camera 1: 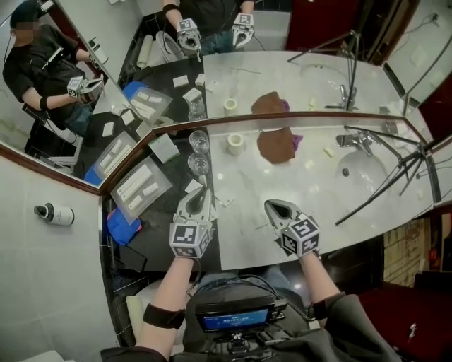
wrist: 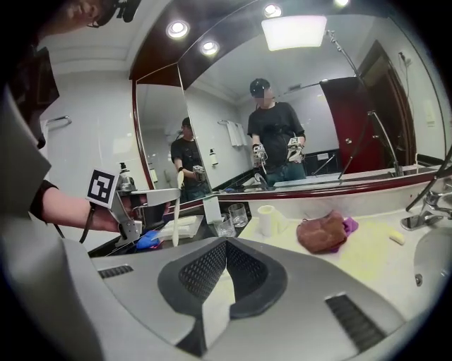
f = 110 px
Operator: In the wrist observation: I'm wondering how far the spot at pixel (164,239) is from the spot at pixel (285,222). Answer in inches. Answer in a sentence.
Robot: The distance of the spot at pixel (285,222) from the spot at pixel (164,239) is about 23.6 in.
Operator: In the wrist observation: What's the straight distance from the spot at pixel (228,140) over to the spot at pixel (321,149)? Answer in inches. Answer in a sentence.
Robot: Measured in 3D, the distance from the spot at pixel (228,140) to the spot at pixel (321,149) is 71.9 in.
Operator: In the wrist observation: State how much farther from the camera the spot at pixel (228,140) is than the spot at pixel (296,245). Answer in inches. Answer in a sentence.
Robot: Behind the spot at pixel (296,245), at a greater camera distance, sits the spot at pixel (228,140), by 43.3 in.
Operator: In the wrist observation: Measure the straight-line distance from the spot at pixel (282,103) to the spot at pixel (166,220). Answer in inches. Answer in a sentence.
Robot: The actual distance between the spot at pixel (282,103) and the spot at pixel (166,220) is close to 54.3 in.
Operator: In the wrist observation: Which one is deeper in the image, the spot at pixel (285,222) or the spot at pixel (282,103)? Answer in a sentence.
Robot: Comparing how far the spot at pixel (282,103) and the spot at pixel (285,222) are from the camera, the farther is the spot at pixel (282,103).
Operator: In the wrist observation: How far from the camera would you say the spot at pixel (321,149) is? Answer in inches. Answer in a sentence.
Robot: The spot at pixel (321,149) is at a depth of 63.9 in.
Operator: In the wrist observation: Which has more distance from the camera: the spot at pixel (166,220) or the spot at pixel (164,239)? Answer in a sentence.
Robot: Between the spot at pixel (164,239) and the spot at pixel (166,220), the more distant from the lens is the spot at pixel (166,220).
